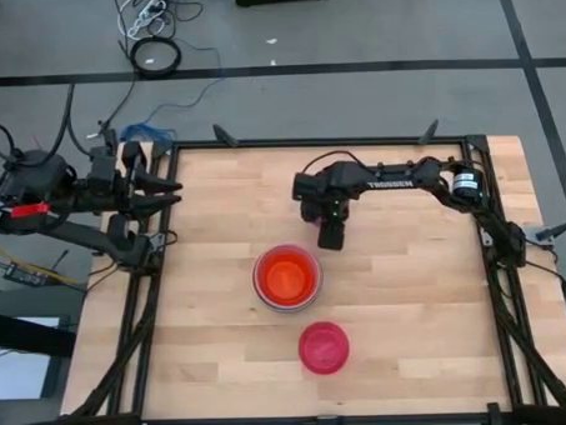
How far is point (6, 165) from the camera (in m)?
0.56
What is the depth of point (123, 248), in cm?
62.1
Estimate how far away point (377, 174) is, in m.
0.79
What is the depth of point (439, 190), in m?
0.74
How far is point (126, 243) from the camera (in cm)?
60.9
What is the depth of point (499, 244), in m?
0.90
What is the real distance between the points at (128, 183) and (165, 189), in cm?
5.9
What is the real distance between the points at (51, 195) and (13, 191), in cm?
8.4
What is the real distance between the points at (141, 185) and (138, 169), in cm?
3.4
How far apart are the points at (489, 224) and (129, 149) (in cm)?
71.5
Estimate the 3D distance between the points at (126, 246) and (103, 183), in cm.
10.4
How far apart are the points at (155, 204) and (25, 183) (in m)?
0.17
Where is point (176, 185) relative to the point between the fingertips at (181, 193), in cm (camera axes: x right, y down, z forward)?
-0.9, -1.3, 0.0
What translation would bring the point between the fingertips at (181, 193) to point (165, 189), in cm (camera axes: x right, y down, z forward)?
-3.2, -0.7, 1.1
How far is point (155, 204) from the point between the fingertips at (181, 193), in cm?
4.6
